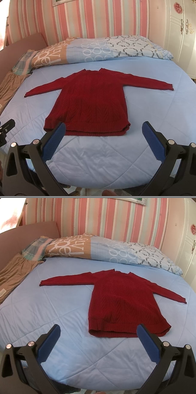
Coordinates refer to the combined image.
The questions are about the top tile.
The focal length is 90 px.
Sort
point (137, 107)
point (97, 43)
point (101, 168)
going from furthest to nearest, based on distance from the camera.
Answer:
point (97, 43) > point (137, 107) > point (101, 168)

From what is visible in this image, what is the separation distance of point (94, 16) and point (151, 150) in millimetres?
1977

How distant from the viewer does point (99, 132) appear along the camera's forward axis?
1.211ft

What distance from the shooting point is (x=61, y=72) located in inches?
32.30

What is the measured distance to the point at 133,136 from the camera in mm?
344

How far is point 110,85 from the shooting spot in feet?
1.93

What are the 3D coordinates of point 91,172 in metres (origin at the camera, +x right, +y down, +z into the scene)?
(-0.029, 0.278, 0.265)

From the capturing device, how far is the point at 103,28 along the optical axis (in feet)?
4.59

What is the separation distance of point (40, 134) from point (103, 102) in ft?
1.22

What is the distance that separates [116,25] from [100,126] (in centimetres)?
179.3

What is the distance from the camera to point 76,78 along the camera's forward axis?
689 mm

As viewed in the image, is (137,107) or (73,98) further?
(73,98)

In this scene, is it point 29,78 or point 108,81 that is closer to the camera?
point 108,81

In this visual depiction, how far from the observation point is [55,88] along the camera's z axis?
0.63 m

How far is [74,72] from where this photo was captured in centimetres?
78.1

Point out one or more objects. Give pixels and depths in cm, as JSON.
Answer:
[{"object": "dark red knitted sweater", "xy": [90, 99], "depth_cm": 51.1}, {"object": "light blue quilt", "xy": [163, 113], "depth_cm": 39.4}, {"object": "patterned duvet roll", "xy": [103, 48], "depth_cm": 86.6}]

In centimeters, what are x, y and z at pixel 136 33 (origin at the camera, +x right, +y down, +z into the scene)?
(75.2, -128.3, 138.7)

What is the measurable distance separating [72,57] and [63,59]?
10.5cm
